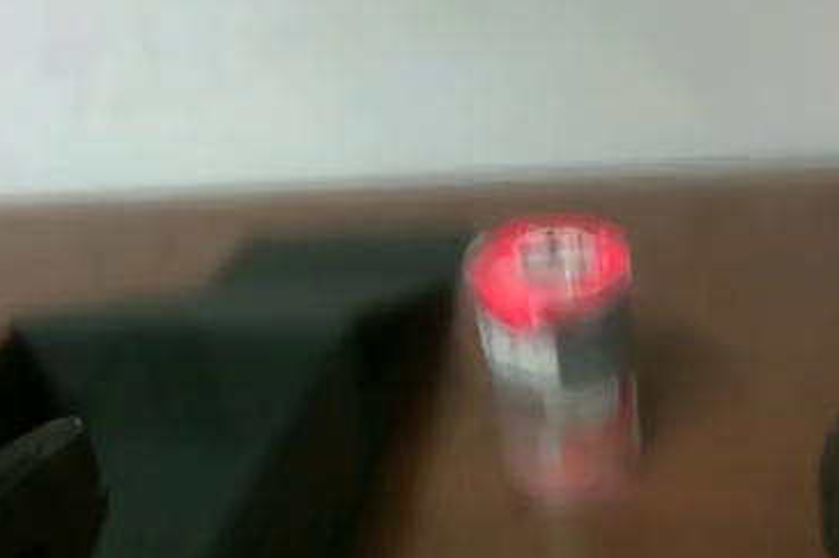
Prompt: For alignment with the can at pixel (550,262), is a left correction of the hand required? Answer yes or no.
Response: no

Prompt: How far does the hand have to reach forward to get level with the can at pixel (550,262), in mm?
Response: approximately 208 millimeters

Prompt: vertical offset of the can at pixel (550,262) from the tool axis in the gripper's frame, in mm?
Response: down by 85 millimeters

